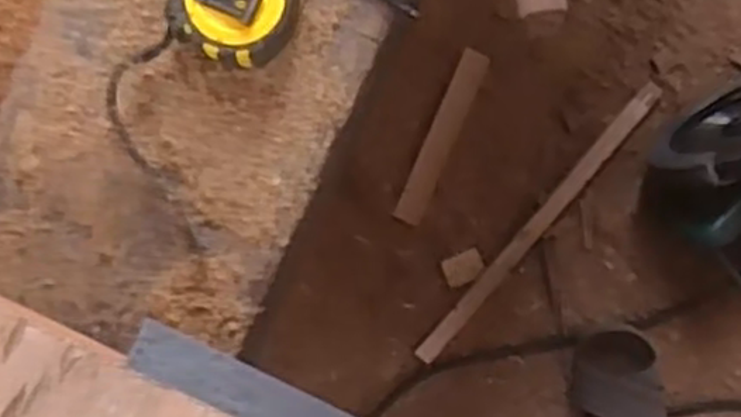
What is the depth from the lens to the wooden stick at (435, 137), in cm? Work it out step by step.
Edges: (479, 52), (404, 223)
Real span across the view ≈ 23.0 cm
Apparent span = sqrt((479 - 404)^2 + (223 - 52)^2) = 187 px
Focal length ≈ 960 px
Distance from the camera = focal length * real span / apparent span = 960 * 23.0 / 187 = 118.1 cm
